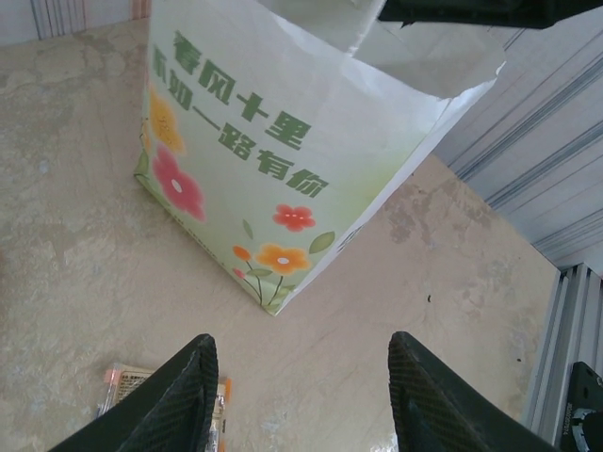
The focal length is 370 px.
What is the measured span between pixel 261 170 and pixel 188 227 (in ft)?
0.477

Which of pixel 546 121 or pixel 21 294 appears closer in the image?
pixel 21 294

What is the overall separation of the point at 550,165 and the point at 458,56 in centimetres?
42.4

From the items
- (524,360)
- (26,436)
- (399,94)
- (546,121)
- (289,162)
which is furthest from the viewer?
(546,121)

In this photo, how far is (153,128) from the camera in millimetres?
259

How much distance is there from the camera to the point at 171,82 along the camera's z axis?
0.676 ft

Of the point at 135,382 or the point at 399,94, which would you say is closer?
the point at 399,94

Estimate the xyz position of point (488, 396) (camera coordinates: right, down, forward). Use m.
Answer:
(0.220, 0.199, 0.418)

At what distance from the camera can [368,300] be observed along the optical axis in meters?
0.418

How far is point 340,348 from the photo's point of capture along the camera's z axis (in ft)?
1.233

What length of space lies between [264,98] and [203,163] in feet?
0.262

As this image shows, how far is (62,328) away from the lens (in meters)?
0.289

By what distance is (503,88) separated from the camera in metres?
0.567

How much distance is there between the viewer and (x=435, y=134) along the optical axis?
0.191 m

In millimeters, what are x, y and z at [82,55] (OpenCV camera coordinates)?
(-256, -201, 432)

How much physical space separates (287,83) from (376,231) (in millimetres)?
339

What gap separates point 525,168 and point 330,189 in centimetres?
54.2

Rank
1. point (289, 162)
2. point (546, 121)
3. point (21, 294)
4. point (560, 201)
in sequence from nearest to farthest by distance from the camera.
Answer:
point (289, 162) < point (21, 294) < point (546, 121) < point (560, 201)

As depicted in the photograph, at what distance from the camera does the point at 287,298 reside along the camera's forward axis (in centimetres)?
35.1

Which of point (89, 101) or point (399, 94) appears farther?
point (89, 101)

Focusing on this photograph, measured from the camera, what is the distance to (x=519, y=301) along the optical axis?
0.521m

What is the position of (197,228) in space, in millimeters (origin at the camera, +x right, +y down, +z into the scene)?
(-86, 4, 317)

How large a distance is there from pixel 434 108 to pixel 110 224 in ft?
0.994
